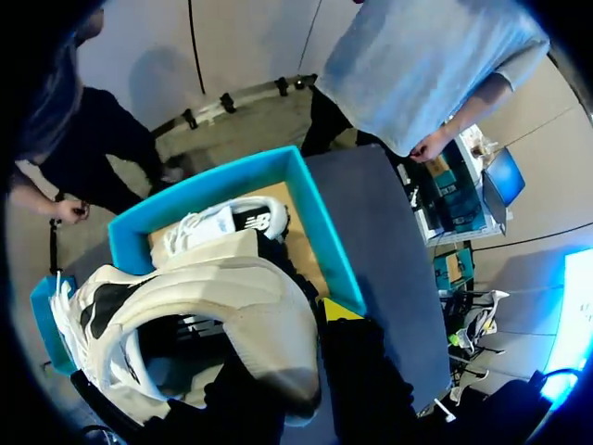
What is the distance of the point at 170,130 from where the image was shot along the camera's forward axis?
114.0cm

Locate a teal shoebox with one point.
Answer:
[334,250]

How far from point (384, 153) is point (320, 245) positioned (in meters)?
0.363

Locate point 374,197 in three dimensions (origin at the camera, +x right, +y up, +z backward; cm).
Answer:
(17.1, 7.9, -48.6)

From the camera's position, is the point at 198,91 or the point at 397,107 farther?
the point at 198,91

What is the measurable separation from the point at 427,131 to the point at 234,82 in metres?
1.372

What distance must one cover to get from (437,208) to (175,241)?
149.0 cm

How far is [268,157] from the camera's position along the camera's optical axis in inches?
11.59

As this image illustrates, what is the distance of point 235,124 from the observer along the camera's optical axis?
4.179 ft

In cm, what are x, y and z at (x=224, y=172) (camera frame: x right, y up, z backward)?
(-13.4, 8.8, -28.0)

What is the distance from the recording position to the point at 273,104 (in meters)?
1.382

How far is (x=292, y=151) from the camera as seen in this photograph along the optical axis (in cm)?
30.4

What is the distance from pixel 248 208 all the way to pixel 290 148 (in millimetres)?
133

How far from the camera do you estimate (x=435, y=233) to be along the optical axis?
129.5 cm

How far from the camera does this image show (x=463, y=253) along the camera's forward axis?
4.713 ft

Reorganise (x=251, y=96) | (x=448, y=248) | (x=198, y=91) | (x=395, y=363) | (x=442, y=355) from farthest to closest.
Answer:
(x=448, y=248) > (x=251, y=96) > (x=198, y=91) > (x=442, y=355) > (x=395, y=363)

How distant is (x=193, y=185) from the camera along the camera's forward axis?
26.6 centimetres

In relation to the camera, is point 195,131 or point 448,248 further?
point 448,248

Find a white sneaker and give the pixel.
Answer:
(185, 315)
